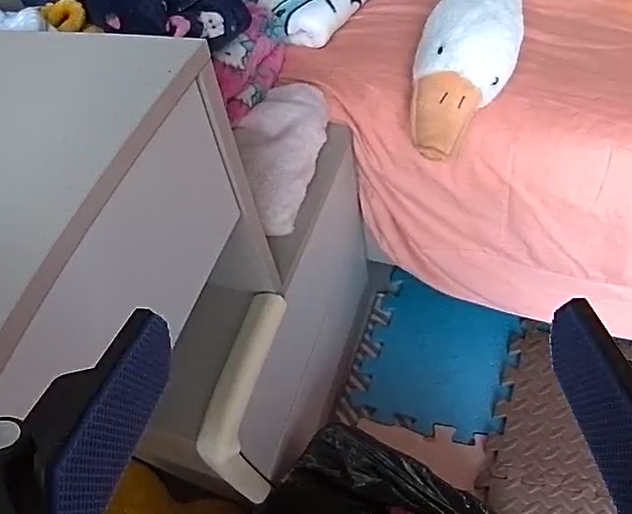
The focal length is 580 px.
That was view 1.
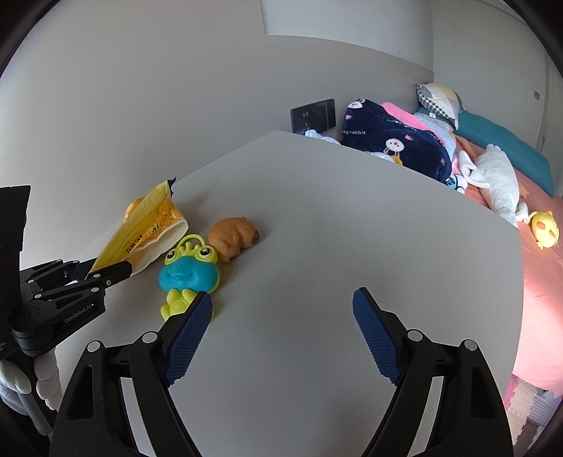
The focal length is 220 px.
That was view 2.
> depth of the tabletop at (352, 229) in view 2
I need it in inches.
8.2 inches.
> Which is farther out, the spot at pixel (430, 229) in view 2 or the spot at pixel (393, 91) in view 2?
The spot at pixel (393, 91) in view 2.
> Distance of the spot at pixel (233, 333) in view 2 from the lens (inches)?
5.8 inches.
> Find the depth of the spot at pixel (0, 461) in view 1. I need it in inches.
2.9 inches.
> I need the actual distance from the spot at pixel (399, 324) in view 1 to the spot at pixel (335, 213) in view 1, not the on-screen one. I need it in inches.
14.3 inches.
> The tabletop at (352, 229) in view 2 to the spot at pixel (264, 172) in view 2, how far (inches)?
6.3 inches.
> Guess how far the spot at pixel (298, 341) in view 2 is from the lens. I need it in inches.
5.5 inches.
